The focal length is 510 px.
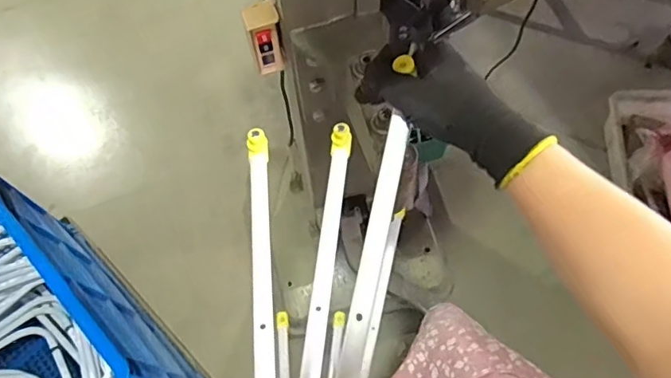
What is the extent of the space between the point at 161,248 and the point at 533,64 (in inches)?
52.36

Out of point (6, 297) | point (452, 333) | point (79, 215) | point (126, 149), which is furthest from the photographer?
point (126, 149)

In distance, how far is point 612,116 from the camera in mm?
1609

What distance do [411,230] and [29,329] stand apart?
1002mm

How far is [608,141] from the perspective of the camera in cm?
166.0

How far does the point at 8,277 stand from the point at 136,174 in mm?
491

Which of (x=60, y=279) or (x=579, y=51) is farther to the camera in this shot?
(x=579, y=51)

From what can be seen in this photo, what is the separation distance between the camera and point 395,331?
128.9cm

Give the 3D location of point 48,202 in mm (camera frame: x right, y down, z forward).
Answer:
(-920, 42, 1603)

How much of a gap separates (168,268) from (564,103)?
137.2 cm

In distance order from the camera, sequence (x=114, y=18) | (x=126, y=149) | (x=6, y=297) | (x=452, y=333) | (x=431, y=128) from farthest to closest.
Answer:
(x=114, y=18) → (x=126, y=149) → (x=6, y=297) → (x=452, y=333) → (x=431, y=128)

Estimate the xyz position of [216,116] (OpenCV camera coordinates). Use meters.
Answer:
(-0.408, -0.250, 1.748)

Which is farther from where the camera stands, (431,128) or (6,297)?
(6,297)

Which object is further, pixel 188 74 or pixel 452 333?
pixel 188 74

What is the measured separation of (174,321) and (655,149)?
148.1 centimetres

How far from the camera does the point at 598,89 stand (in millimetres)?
1685

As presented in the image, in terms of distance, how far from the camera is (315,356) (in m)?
0.415

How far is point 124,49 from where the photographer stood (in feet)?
6.270

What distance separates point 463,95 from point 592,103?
1.511m

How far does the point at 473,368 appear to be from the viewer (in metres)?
0.654

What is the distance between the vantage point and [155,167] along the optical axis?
1.624m

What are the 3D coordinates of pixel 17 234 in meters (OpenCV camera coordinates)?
(-0.535, 0.077, 0.839)

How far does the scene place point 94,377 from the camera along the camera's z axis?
1076 mm
